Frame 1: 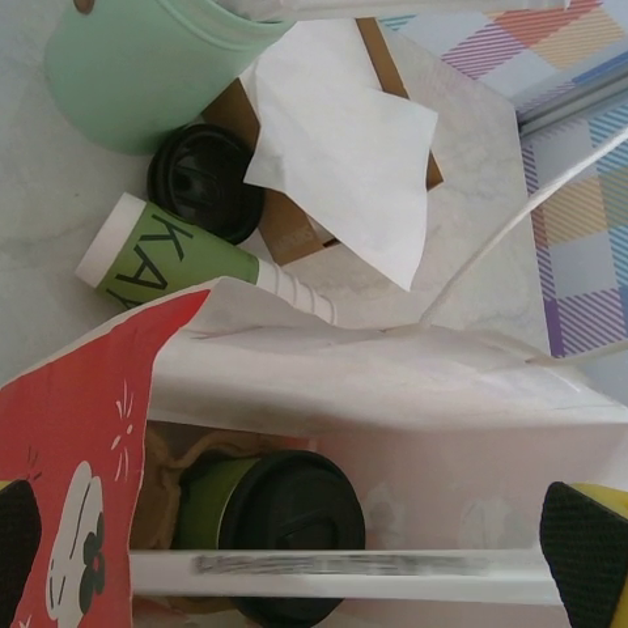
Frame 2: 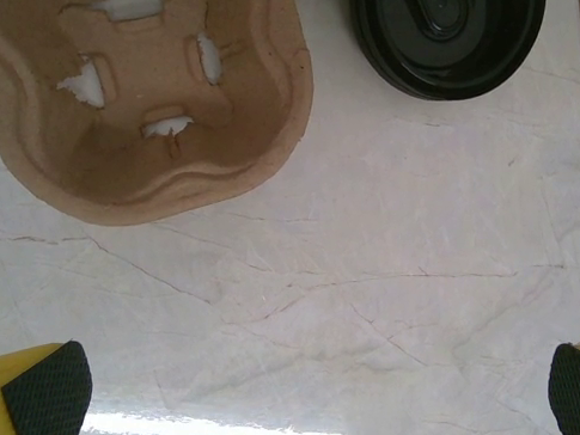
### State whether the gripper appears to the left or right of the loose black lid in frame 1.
right

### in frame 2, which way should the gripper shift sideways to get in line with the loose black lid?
right

